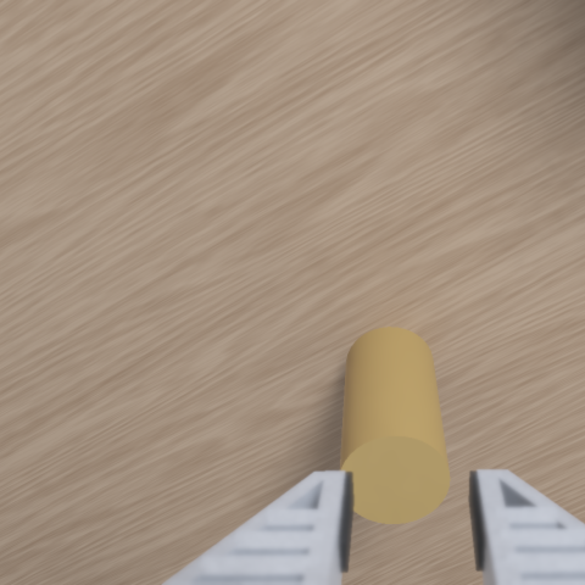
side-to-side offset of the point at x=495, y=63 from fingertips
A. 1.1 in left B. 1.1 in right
B. 1.1 in right
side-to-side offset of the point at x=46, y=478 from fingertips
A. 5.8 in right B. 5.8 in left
B. 5.8 in left
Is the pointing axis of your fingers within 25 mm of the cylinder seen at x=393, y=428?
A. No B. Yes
A. No
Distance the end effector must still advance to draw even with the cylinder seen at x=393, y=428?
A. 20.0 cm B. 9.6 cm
B. 9.6 cm
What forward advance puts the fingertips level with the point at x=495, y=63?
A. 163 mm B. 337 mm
A. 163 mm
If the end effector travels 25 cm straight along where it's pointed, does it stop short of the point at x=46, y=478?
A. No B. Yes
A. No
